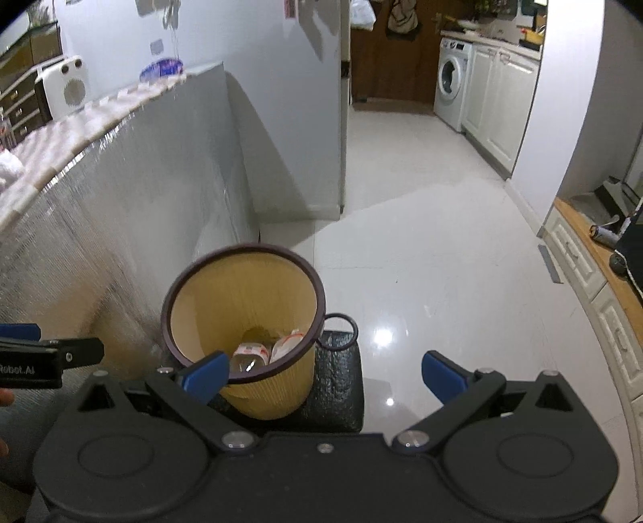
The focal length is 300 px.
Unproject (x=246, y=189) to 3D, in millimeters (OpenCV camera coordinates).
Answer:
(-317, -350, 1107)

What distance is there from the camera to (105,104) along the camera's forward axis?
54.0 cm

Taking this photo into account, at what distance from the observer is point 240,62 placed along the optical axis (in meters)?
0.806

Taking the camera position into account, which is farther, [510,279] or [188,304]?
[510,279]

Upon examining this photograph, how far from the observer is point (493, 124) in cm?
158.3

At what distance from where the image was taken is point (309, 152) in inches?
43.47

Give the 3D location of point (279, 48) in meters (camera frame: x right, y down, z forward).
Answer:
(-0.163, -0.774, 0.780)

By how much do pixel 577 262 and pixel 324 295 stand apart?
1.261 meters

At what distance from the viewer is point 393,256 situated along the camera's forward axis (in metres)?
1.182

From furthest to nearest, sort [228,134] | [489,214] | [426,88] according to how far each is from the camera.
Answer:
[426,88], [489,214], [228,134]

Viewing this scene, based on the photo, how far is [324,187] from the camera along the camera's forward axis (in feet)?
4.025

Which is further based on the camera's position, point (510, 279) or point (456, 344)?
point (510, 279)

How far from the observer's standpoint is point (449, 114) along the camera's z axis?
7.167 feet

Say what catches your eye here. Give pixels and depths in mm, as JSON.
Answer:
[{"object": "black block", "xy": [340, 386], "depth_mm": 587}]

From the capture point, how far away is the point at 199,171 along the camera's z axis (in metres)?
0.672

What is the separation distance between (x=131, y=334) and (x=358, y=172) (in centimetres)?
148.3

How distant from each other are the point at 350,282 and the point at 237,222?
45.5 cm

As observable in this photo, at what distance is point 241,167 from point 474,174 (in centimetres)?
141.5
